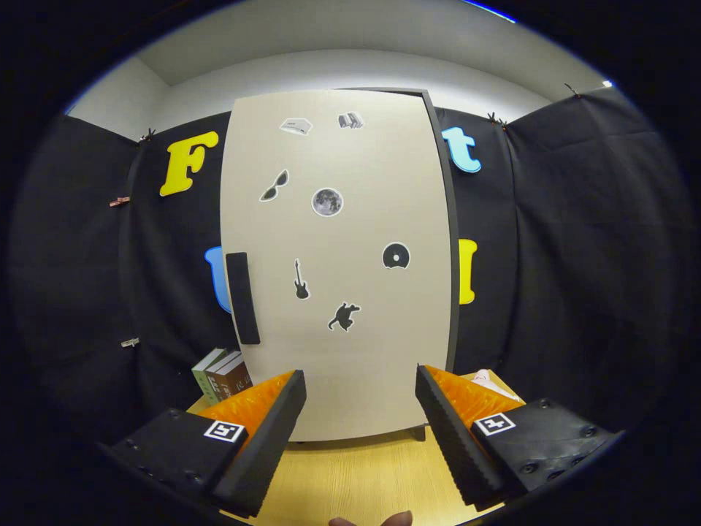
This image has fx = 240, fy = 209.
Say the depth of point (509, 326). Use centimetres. 110.5cm
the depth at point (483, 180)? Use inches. 42.0in
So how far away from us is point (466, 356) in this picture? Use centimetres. 110.8cm
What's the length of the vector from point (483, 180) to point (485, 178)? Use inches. 0.7in
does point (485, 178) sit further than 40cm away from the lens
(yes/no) Yes
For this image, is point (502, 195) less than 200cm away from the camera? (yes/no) Yes
